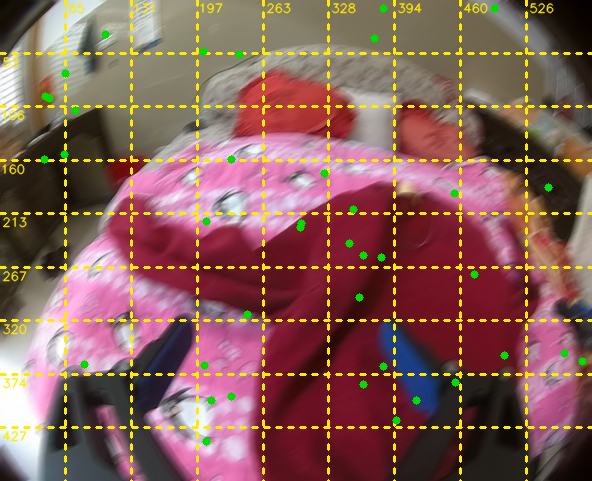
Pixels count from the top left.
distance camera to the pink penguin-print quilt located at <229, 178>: 34.1 centimeters
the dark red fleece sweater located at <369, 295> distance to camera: 23.3 centimeters
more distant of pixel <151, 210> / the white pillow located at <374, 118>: The white pillow located at <374, 118>
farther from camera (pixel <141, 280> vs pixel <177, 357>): Pixel <141, 280>
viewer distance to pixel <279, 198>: 31.9 centimeters
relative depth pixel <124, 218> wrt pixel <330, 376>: 12.9 centimeters
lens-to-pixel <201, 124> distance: 81.7 centimeters
